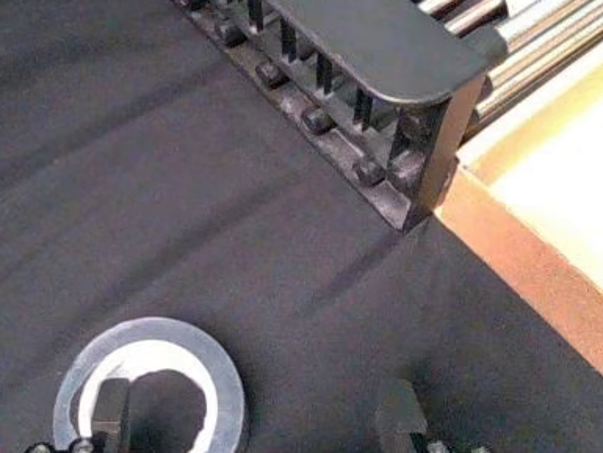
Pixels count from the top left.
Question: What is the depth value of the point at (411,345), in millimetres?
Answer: 221 millimetres

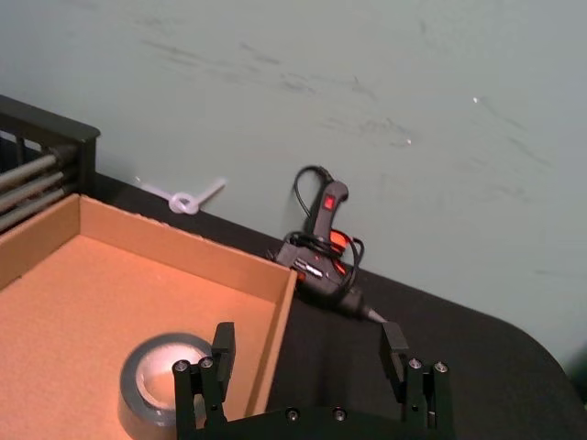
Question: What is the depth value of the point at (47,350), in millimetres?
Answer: 225 millimetres

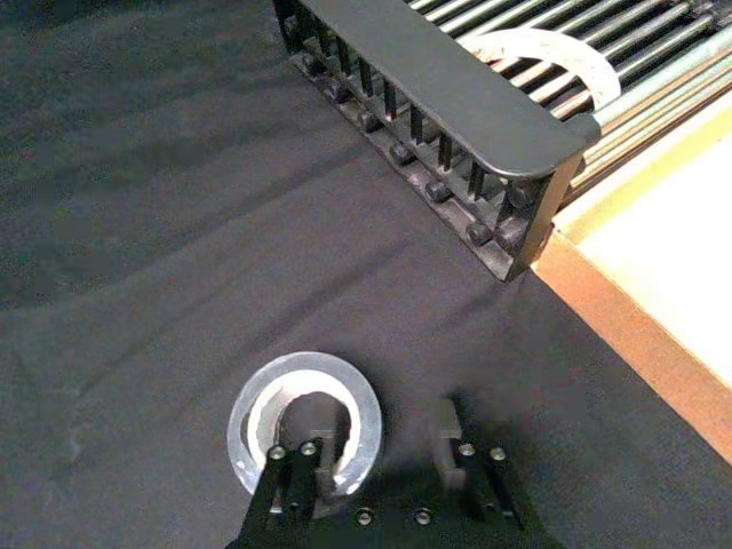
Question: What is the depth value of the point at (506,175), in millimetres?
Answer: 137 millimetres

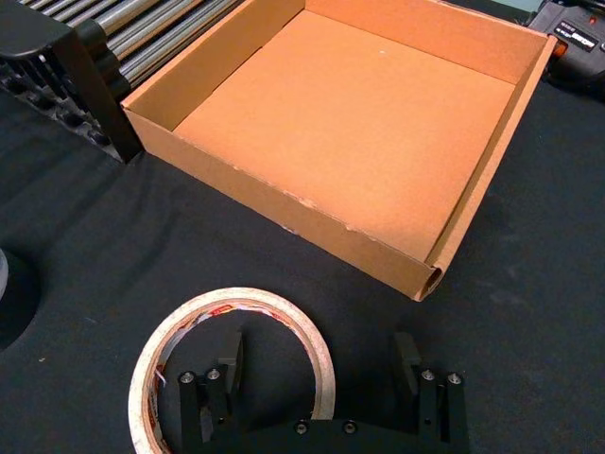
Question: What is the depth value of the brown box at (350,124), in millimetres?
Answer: 257 millimetres

